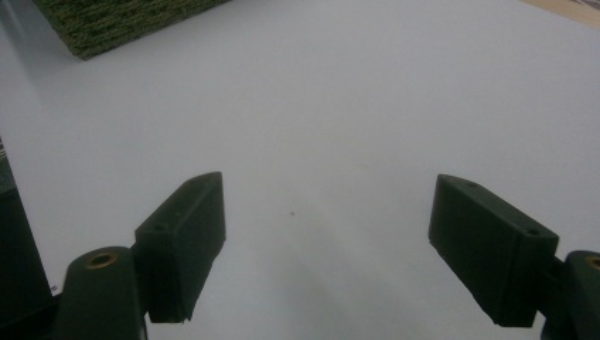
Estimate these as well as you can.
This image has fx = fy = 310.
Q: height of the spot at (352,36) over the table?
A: Its height is 0.000 meters.
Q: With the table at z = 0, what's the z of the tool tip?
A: The drop is 0.081 meters.
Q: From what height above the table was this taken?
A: The camera is at 0.176 meters.
